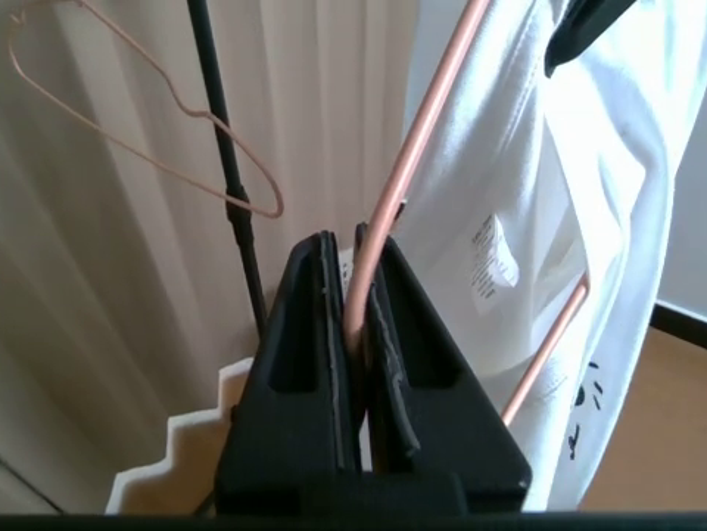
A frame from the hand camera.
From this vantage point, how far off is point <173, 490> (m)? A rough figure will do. 1.1
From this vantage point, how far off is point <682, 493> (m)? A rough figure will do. 1.2
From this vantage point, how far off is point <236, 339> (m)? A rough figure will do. 1.2
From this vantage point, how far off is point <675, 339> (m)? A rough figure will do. 1.6
